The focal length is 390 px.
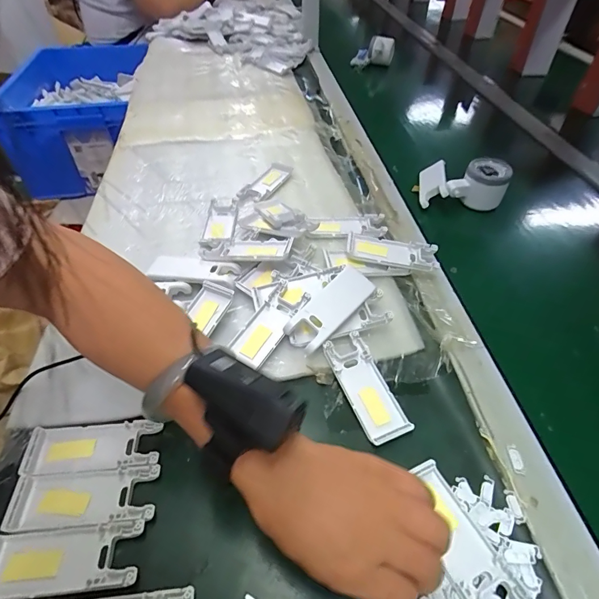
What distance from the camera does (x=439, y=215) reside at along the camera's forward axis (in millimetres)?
563

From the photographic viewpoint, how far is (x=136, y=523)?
287 millimetres

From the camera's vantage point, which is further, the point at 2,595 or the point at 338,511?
the point at 2,595

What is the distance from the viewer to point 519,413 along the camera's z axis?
347mm

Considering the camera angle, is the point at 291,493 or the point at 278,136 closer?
the point at 291,493

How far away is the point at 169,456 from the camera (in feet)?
1.091

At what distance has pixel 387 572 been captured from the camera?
22.3 centimetres

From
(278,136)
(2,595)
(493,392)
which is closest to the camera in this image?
(2,595)

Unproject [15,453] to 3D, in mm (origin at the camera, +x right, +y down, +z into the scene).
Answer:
(-232, 126, 322)

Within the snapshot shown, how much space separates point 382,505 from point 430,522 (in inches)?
1.19

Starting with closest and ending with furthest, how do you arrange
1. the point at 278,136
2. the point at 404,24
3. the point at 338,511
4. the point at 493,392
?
the point at 338,511, the point at 493,392, the point at 278,136, the point at 404,24

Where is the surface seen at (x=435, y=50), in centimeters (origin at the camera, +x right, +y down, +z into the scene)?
(36.8, -67.4, 106.7)

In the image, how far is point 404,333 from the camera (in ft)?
1.321

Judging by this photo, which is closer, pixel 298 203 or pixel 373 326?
pixel 373 326

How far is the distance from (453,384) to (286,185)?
0.374 metres

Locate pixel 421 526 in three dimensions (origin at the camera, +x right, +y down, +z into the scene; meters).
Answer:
(0.073, 0.135, 0.234)

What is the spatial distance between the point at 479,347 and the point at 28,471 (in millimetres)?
414

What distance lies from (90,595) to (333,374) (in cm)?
23.9

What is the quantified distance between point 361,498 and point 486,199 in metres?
0.471

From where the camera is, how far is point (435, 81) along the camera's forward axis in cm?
103.3

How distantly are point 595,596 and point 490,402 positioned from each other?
0.144m

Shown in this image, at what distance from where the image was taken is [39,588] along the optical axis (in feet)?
0.866

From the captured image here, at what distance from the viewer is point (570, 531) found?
28.8cm
